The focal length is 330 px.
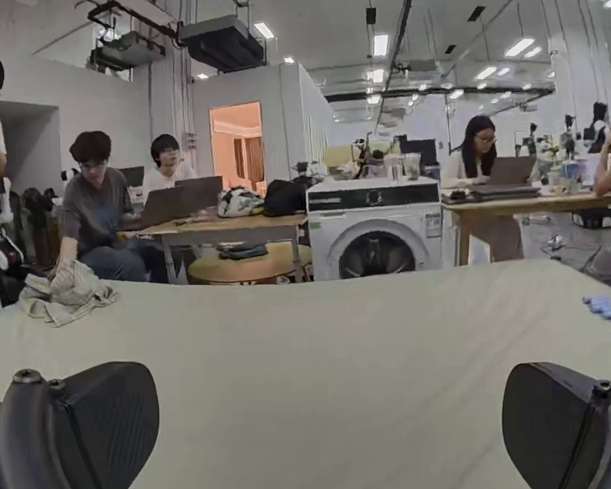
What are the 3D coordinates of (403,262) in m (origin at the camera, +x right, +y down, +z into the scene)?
(0.444, 0.086, 1.464)

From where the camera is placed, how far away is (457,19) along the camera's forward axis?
6319 mm

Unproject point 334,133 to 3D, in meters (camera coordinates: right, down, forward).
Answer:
(0.680, -2.679, 7.641)

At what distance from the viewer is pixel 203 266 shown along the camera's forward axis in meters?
1.969

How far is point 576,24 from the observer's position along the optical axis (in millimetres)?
3713

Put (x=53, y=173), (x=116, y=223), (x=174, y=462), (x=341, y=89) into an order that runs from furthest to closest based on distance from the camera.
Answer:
(x=341, y=89), (x=53, y=173), (x=116, y=223), (x=174, y=462)

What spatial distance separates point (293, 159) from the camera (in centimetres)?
623.5

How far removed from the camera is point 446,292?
2.820 ft

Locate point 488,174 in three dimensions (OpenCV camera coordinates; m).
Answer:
(1.219, -0.447, 1.940)

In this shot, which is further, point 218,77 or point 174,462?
point 218,77

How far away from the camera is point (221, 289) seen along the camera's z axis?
112.0cm

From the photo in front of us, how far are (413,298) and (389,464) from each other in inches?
21.93

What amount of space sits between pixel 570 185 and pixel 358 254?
45.05 inches

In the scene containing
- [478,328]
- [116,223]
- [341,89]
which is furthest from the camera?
[341,89]

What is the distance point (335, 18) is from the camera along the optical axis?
6.497 meters

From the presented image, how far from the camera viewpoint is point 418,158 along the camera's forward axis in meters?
1.440

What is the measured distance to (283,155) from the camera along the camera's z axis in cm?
622.5

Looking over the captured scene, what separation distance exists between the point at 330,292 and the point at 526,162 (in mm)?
1398

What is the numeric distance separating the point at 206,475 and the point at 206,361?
0.313 metres

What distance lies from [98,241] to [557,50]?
740.2 centimetres

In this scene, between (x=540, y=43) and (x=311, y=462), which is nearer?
(x=311, y=462)

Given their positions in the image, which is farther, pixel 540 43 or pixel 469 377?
pixel 540 43

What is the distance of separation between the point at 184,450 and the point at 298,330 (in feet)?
1.352
